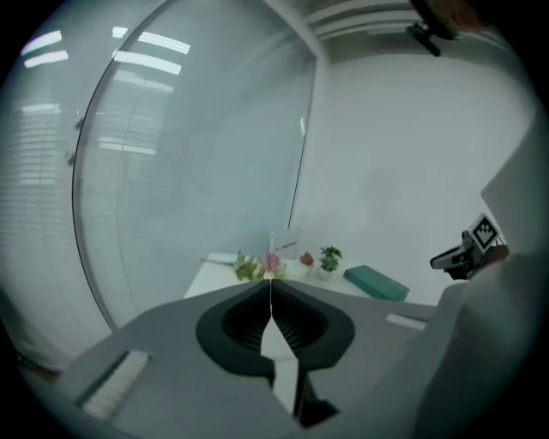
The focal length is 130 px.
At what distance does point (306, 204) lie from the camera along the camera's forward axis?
41.28 inches

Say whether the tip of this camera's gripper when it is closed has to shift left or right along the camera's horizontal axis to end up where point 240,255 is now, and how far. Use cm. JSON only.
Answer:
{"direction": "left", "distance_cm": 12.4}

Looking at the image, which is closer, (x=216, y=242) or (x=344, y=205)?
(x=216, y=242)

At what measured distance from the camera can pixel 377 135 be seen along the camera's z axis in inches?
29.00

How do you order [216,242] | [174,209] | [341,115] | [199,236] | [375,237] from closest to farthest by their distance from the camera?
[174,209], [199,236], [216,242], [375,237], [341,115]

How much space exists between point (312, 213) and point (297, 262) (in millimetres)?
623

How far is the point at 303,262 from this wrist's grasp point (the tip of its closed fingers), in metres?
0.403

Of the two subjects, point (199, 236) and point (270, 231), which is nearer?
point (199, 236)

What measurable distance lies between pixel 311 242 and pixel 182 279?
37.53 inches

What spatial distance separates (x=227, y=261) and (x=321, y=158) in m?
1.089

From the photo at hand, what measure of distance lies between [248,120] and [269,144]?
17.0cm

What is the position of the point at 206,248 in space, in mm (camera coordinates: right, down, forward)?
(-294, 132, 518)

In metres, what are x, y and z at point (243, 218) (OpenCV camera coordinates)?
(-0.153, 0.002, 0.632)

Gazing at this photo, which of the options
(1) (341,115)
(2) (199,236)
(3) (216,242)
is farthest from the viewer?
(1) (341,115)

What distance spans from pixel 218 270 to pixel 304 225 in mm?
868

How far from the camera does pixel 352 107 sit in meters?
0.840

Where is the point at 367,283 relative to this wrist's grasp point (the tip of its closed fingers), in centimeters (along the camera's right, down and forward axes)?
(34.4, 19.4, 28.4)

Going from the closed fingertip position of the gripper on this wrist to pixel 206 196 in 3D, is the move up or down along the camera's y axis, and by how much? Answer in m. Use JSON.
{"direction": "up", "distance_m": 0.137}

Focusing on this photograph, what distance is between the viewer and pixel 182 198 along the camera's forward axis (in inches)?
16.10

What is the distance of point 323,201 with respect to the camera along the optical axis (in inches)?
40.71

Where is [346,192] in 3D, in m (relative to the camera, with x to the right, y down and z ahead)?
(0.560, -0.197, 0.920)

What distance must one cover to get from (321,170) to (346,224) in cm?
50.7

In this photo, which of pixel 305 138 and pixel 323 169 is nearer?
pixel 305 138

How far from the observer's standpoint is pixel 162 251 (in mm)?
385

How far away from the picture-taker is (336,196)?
966 mm

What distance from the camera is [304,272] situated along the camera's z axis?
0.479 metres

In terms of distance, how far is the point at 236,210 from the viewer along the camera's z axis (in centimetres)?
59.4
